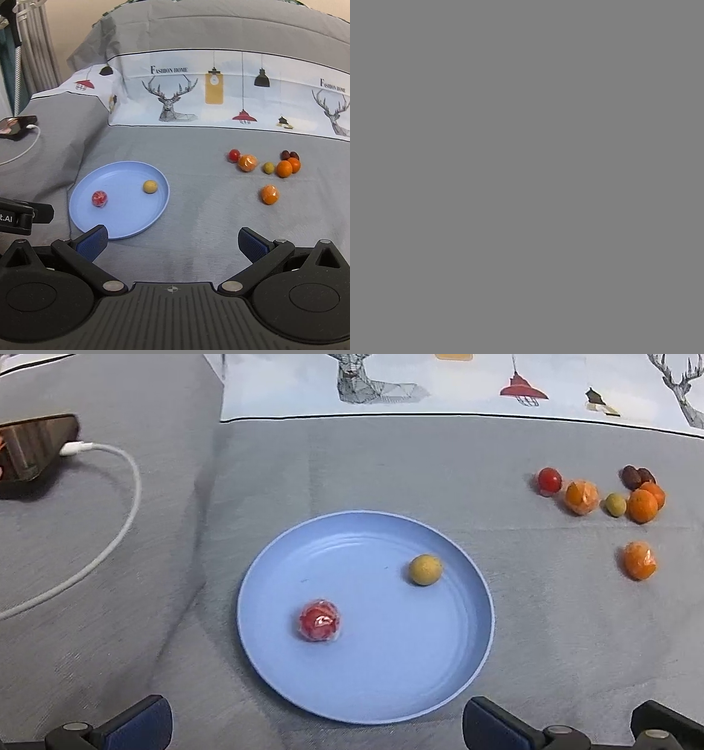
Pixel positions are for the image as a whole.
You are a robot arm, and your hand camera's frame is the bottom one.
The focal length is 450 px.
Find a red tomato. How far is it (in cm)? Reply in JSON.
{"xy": [550, 480], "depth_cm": 44.3}
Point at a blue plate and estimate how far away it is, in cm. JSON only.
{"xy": [394, 689], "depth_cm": 32.2}
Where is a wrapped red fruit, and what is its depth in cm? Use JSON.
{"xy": [319, 621], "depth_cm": 33.3}
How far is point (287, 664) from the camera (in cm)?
33.3
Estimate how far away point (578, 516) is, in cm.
43.1
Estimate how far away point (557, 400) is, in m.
0.570
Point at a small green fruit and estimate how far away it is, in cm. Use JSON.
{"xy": [616, 503], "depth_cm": 42.2}
